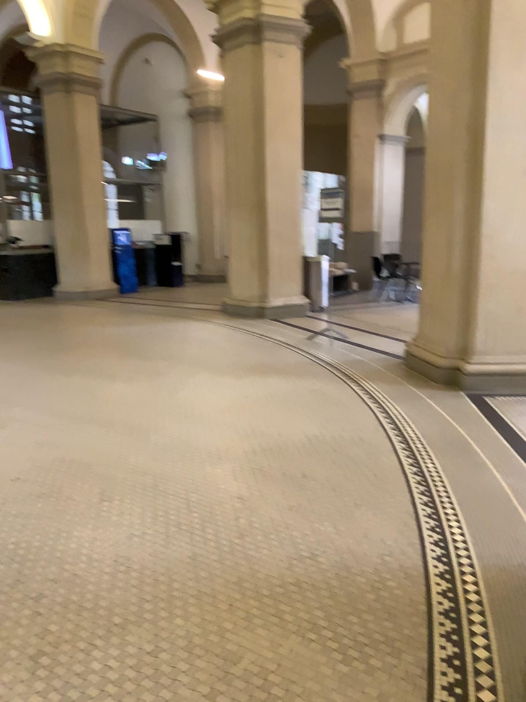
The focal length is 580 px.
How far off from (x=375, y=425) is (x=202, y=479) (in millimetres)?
1396

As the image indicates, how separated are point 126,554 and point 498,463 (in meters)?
2.15

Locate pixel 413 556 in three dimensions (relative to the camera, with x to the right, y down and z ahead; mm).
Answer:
(632, 877, 2471)

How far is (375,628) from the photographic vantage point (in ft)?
6.73

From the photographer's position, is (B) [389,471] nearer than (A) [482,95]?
Yes

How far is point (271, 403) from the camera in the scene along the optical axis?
4578 mm

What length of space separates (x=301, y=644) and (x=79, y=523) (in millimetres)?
1310

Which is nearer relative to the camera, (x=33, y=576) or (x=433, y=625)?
(x=433, y=625)

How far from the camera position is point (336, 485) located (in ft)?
10.4

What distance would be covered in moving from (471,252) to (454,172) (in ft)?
2.28

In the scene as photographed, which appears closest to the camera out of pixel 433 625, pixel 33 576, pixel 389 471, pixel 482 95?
pixel 433 625

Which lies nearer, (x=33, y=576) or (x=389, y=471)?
(x=33, y=576)

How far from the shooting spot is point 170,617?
2129mm

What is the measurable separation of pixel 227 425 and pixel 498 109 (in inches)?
126

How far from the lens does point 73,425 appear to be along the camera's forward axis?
4164 millimetres

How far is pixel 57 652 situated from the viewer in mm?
1967

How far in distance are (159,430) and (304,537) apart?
66.2 inches

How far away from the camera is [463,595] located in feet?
7.25

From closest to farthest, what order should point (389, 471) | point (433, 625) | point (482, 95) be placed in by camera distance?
point (433, 625)
point (389, 471)
point (482, 95)

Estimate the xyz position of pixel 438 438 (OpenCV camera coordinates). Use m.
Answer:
(1.13, 0.58, 3.80)

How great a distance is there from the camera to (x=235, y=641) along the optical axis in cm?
200

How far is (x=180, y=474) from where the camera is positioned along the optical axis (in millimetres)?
3336

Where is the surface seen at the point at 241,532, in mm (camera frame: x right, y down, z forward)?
(-107, 848, 2709)
